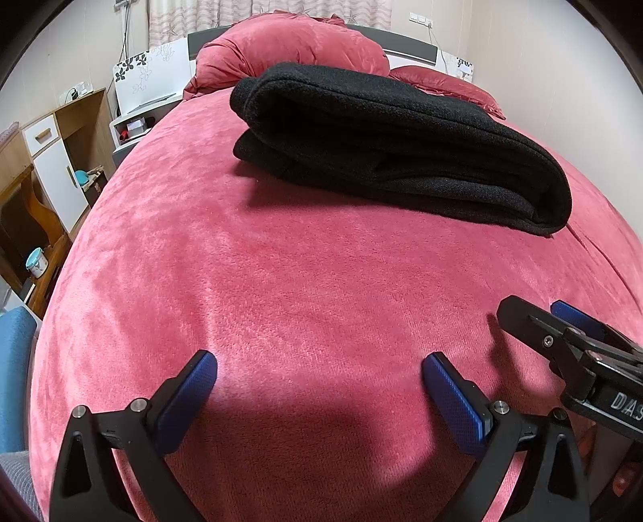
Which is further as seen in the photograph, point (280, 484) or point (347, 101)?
point (347, 101)

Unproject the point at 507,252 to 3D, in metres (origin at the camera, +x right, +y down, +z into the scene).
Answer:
(0.182, -0.025, 0.187)

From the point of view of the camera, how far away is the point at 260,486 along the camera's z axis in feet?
0.279

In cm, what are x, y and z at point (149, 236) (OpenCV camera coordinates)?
(-15.9, -3.9, 19.0)

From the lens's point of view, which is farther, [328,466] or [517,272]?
[517,272]

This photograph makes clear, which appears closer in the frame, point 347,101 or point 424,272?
point 347,101

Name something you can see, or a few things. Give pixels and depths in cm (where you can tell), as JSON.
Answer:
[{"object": "pink bed cover", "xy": [281, 289], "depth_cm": 15.6}, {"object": "rolled pink duvet", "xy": [289, 48]}, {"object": "nightstand", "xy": [133, 128], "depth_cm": 99.7}, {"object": "blue chair", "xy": [14, 369]}, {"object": "pillow", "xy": [446, 86], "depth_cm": 89.4}]

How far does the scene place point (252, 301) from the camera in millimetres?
150

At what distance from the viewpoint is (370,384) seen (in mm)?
120

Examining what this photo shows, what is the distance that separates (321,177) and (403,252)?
0.336 feet

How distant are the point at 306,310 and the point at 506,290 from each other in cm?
16.2

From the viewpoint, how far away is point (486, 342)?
0.133 m

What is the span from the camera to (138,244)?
18.4 cm

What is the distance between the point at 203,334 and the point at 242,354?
29 millimetres

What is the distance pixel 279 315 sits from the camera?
0.473ft

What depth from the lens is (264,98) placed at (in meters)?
0.140

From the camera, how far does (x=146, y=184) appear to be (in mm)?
252

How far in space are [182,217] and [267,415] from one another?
0.187m
